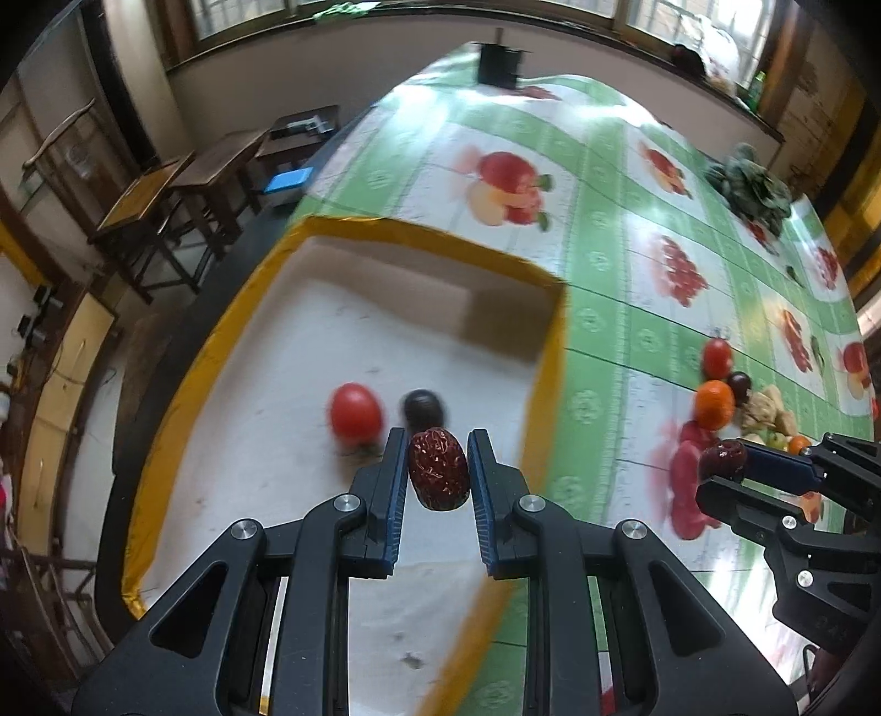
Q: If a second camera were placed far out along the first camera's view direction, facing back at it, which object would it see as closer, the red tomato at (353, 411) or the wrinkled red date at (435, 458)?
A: The red tomato.
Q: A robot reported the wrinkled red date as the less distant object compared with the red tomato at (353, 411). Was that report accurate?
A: Yes.
